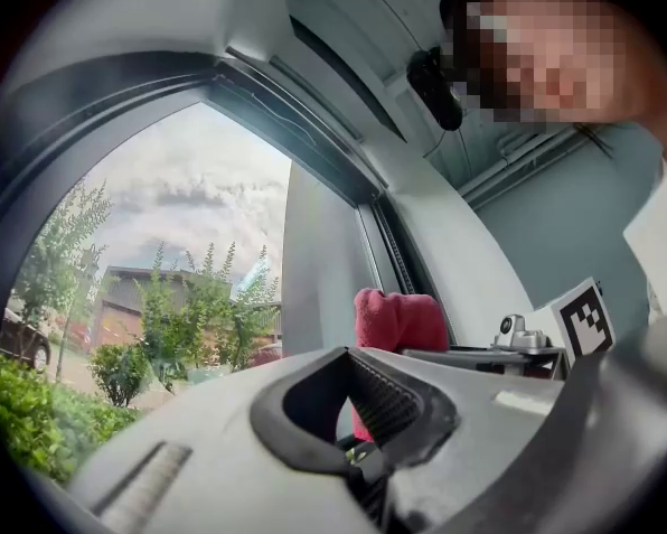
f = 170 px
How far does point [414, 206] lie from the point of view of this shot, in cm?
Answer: about 56.9 cm
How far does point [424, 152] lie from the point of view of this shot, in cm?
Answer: about 121.9 cm
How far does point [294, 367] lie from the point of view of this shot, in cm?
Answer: about 8.4 cm
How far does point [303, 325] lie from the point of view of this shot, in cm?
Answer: about 85.5 cm
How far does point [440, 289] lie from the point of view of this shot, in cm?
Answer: about 43.6 cm
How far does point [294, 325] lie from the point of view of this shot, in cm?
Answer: about 91.9 cm
